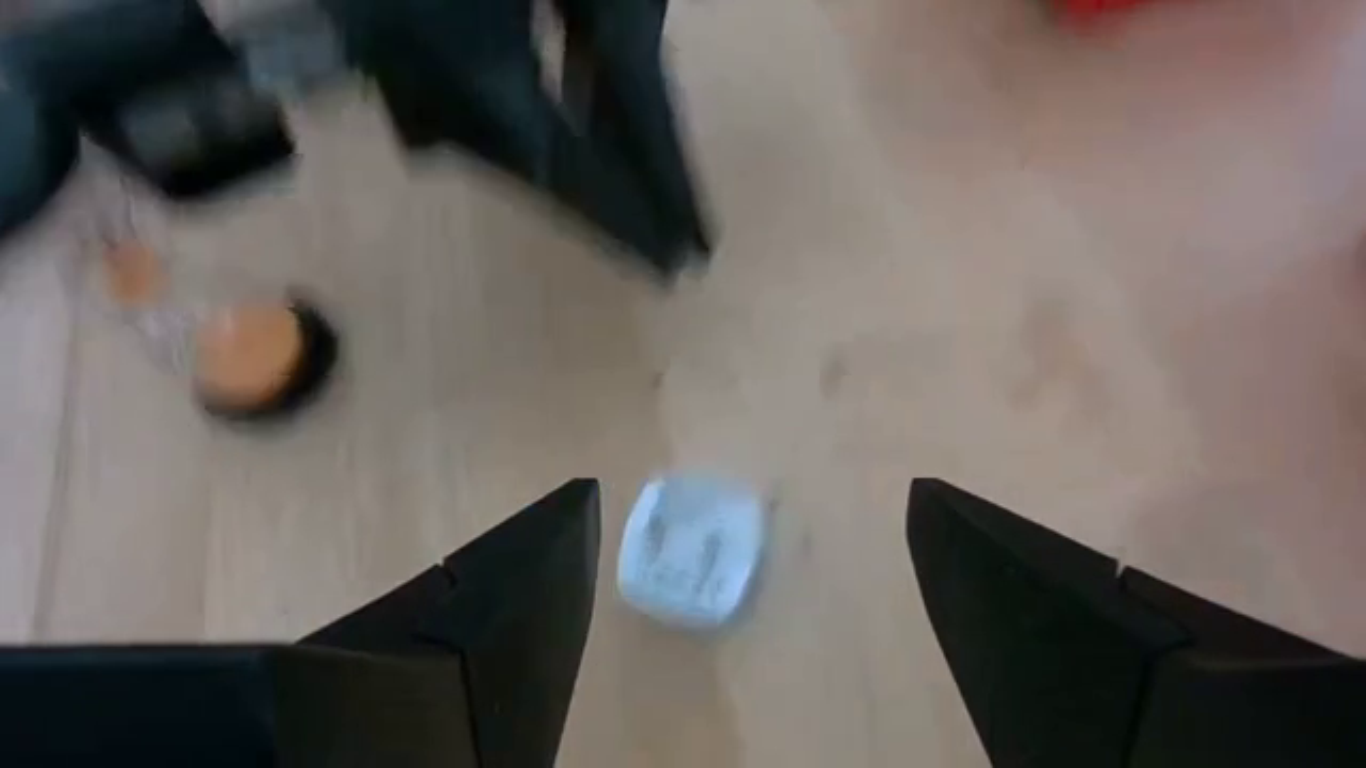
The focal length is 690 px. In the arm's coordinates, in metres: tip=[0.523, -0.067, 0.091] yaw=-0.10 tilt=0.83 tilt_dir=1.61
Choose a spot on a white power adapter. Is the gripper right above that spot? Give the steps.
White power adapter: at (690, 557)
Going straight down, the gripper lands at: (772, 593)
Offset right in the picture ≈ -0.016 m
Offset up in the picture ≈ 0.001 m
Picture right, in the arm's axes = (cos(yaw), sin(yaw)) = (cos(-0.10), sin(-0.10)) = (0.995, -0.100)
Picture up, in the arm's axes = (-sin(yaw), cos(yaw)) = (0.100, 0.995)
Move = offset right * picture right + offset up * picture up = -0.016 * (0.995, -0.100) + 0.001 * (0.100, 0.995) = (-0.016, 0.003) m
Goal = tip + move = (0.523, -0.067) + (-0.016, 0.003) = (0.507, -0.064) m
Distance to move = sqrt((-0.016)^2 + 0.003^2) = 0.016 m
Lined up (within 0.02 m)? 0.016 < 0.02, so yes
